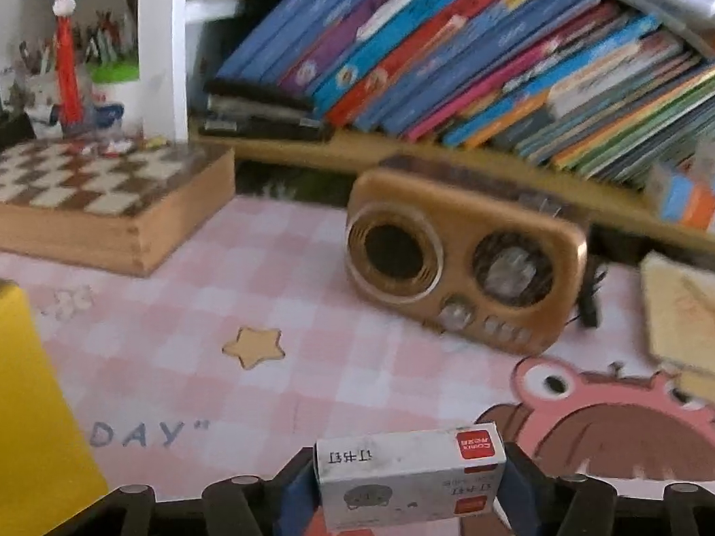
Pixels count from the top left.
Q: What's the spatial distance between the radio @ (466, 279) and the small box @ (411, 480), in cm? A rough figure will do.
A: Around 17 centimeters, point to point.
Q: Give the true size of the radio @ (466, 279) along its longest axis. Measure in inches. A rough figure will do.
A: About 5 inches, I think.
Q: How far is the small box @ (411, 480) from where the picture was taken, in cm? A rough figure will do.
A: The small box @ (411, 480) sits about 12 centimeters away.
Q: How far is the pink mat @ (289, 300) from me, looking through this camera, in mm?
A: Roughly 312 millimeters.
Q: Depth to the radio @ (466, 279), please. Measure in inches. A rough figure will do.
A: Close to 11 inches.
